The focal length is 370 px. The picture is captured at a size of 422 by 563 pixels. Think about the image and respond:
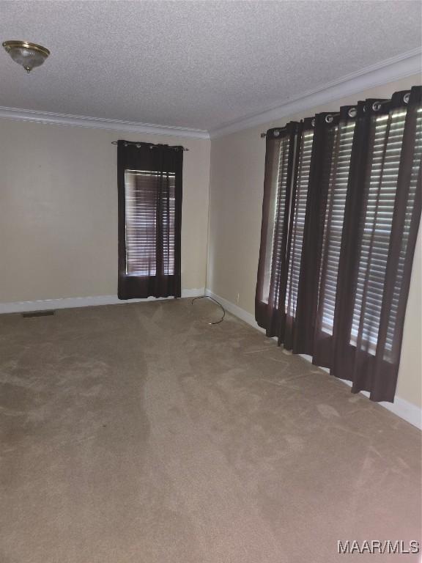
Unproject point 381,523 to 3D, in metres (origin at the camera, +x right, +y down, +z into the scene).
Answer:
(0.83, 1.18, 1.80)

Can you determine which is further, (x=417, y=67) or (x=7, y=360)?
(x=7, y=360)

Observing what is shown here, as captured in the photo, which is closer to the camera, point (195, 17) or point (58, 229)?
point (195, 17)

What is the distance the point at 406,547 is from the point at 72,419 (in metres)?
2.05

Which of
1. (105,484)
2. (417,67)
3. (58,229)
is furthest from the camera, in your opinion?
(58,229)

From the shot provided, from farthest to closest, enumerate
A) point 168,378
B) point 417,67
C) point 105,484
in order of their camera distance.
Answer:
point 168,378 → point 417,67 → point 105,484

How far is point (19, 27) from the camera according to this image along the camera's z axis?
219cm

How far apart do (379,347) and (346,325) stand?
13.3 inches

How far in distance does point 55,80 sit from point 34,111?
131 cm

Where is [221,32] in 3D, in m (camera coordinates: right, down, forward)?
(0.06, -1.46, 2.16)

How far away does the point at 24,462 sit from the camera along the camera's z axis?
2.11 m

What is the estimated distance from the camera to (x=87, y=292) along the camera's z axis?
5.00 meters

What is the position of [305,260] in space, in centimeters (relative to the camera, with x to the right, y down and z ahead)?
(84, -19, 328)

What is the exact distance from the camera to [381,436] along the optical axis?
2449mm

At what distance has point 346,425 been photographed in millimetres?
2559

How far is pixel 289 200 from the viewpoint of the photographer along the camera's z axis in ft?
11.6

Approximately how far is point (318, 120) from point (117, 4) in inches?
72.2

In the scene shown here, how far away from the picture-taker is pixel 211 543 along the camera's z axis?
65.4 inches

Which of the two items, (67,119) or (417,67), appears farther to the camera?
(67,119)

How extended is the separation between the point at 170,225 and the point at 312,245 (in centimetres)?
243

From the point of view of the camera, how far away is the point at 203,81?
3000 millimetres

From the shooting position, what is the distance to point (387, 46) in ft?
7.49

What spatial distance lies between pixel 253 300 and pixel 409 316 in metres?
2.06
